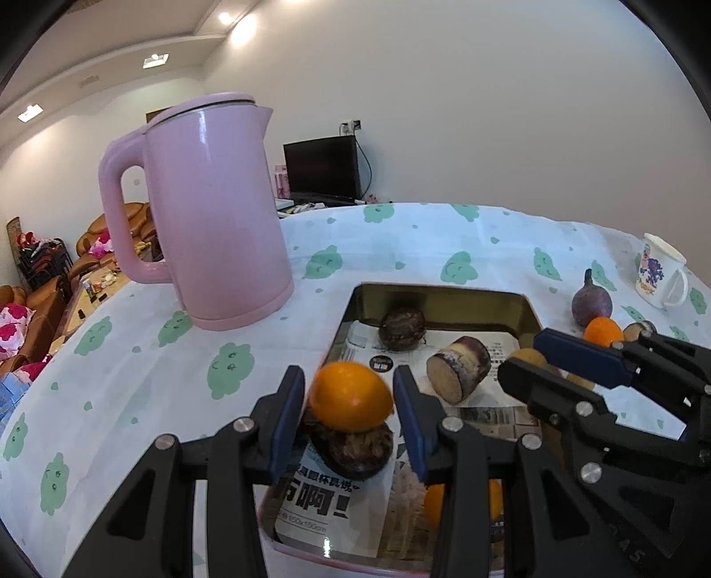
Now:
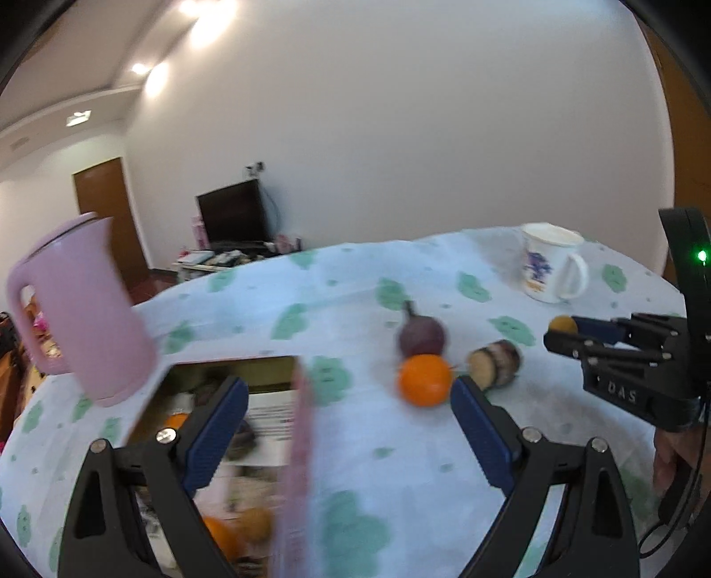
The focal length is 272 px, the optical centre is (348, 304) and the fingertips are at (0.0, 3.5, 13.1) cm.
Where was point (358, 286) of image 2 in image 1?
[516, 249]
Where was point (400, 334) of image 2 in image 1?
[578, 297]
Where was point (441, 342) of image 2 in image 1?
[610, 311]
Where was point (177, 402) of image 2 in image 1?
[354, 331]
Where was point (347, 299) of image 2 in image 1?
[508, 259]
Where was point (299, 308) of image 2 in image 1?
[466, 256]
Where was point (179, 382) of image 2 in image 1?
[362, 306]
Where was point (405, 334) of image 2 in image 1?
[587, 297]
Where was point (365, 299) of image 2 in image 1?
[524, 262]
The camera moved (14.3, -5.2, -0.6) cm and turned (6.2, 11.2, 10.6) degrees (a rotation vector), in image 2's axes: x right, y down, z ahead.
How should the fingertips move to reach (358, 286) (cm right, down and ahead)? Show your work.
In image 1: (516, 249)
Lens distortion: too large to triangulate
Depth: about 38.6 cm
Right of the camera = (x - centre x) * depth / focal length = (358 - 348) * 38.6 / 272 = 1.4 cm
Down from the camera = (y - centre y) * depth / focal length = (286 - 304) * 38.6 / 272 = -2.6 cm
From the fingertips = (right, down, depth) - fingertips = (1.4, -2.6, 38.6) - (0.0, 3.5, 13.1) = (1.4, -6.1, 25.5) cm
Between the fingers? no
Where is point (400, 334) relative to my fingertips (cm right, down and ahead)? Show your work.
In image 1: (578, 297)
Lens distortion: too large to triangulate
Depth: about 25.3 cm
Right of the camera = (x - centre x) * depth / focal length = (400 - 348) * 25.3 / 272 = 4.8 cm
Down from the camera = (y - centre y) * depth / focal length = (334 - 304) * 25.3 / 272 = 2.8 cm
From the fingertips = (right, down, depth) - fingertips = (4.8, 2.8, 25.3) - (0.0, 3.5, 13.1) = (4.8, -0.7, 12.2) cm
Between the fingers? no
